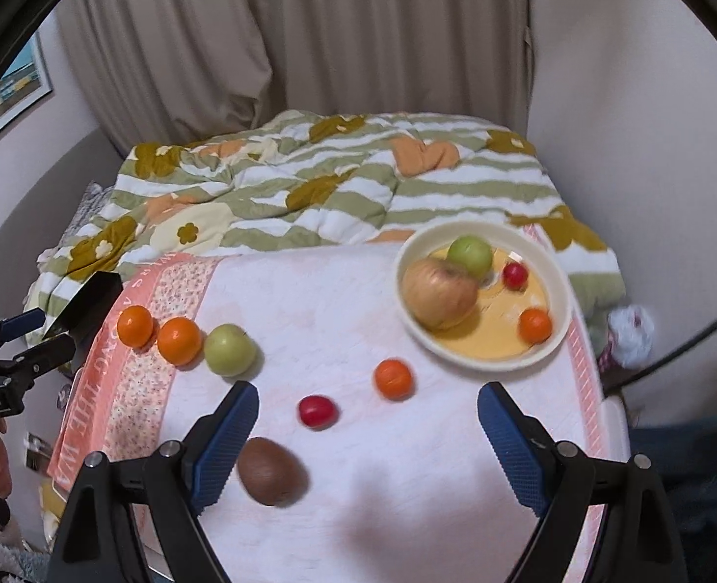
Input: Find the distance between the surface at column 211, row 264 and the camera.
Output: 40.8 cm, roughly.
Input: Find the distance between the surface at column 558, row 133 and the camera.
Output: 81.0 cm.
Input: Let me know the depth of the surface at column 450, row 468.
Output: It's 21.6 cm away.
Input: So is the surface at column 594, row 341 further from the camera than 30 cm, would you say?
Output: yes
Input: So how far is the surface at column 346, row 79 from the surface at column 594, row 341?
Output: The distance is about 134.6 cm.
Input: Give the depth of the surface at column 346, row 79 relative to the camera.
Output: Somewhere near 110.7 cm.
